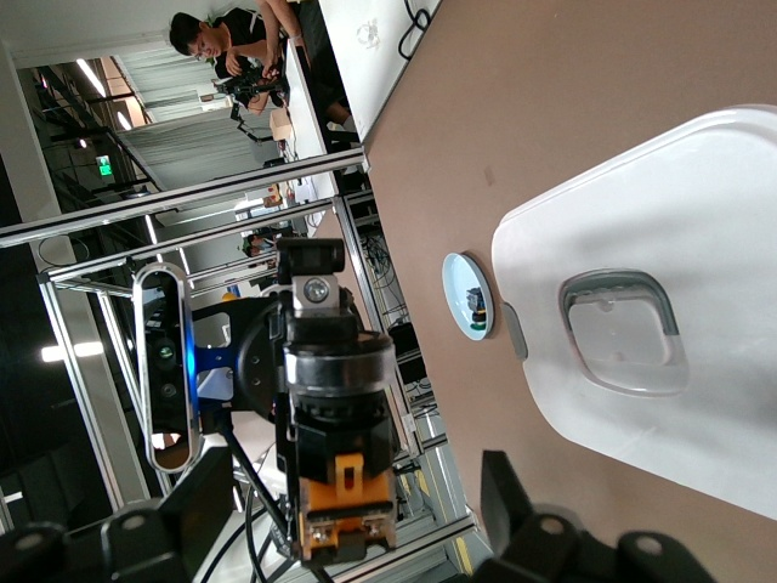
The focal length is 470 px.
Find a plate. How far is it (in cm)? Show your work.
Pixel: (468, 294)
Edge pixels: (456, 255), (480, 339)
Size in the image = √((480 - 456)² + (339 - 255)²) = 87 px
Real size ≈ 17.6 cm
Depth = focal length × real size / size in the image = 470 × 17.6 / 87 = 95.1 cm
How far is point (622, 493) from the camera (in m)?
0.667
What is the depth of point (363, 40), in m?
1.137
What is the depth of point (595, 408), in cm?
39.8
